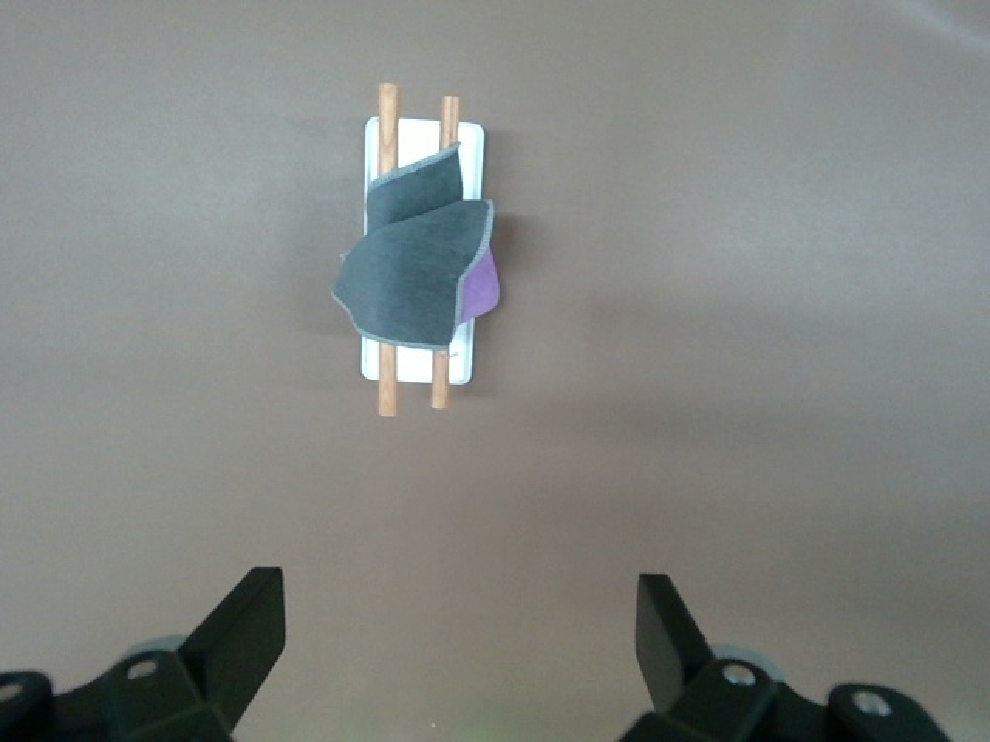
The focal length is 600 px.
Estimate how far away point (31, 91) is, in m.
0.519
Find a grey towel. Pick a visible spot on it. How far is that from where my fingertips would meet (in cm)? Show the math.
Where the fingertips would meet: pixel (462, 604), depth: about 16.4 cm
Grey towel: pixel (399, 282), depth: about 43.8 cm
Forward = object depth - fingertip depth = 43.8 - 16.4 = 27.4 cm
Right of the fingertips: about -6.3 cm
Down from the fingertips: about -13.2 cm
Distance = sqrt(forward^2 + right^2 + down^2) = sqrt(27.4^2 + (-6.3)^2 + (-13.2)^2) = 31.1 cm
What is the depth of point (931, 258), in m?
0.582
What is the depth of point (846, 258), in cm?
57.8
